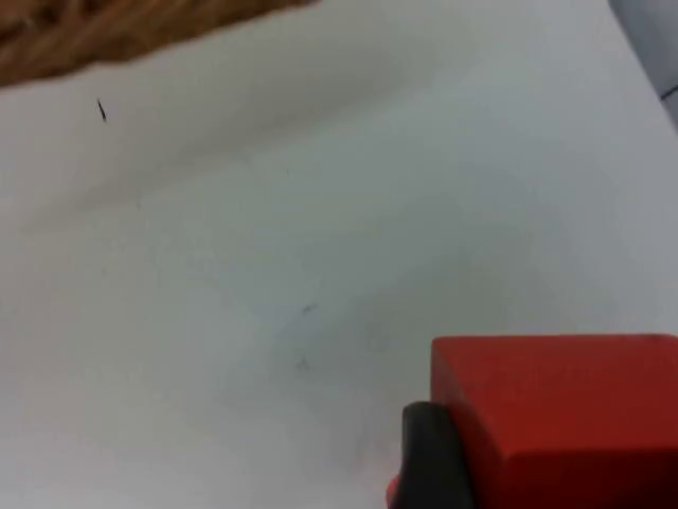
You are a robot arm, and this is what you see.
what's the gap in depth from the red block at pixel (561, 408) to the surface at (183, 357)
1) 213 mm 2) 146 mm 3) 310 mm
3
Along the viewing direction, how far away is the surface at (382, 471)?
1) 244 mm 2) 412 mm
2
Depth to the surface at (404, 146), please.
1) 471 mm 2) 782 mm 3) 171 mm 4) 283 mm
1
